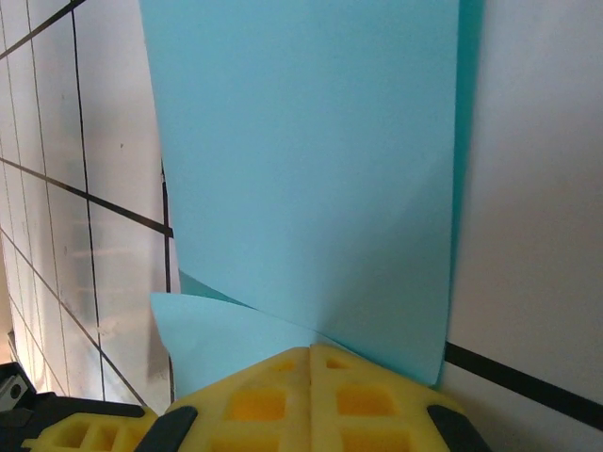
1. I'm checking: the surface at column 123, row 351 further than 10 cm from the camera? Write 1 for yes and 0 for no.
1
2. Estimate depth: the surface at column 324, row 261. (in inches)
The estimated depth of the surface at column 324, row 261 from the camera is 3.5 in.
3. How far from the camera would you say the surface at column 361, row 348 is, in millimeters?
The surface at column 361, row 348 has a depth from the camera of 85 mm.
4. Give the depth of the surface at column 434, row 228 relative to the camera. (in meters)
The surface at column 434, row 228 lies at roughly 0.068 m from the camera.
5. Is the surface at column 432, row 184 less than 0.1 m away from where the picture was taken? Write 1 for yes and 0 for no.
1
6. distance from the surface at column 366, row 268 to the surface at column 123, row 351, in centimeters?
Going straight from the surface at column 366, row 268 to the surface at column 123, row 351 covers 17.9 cm.
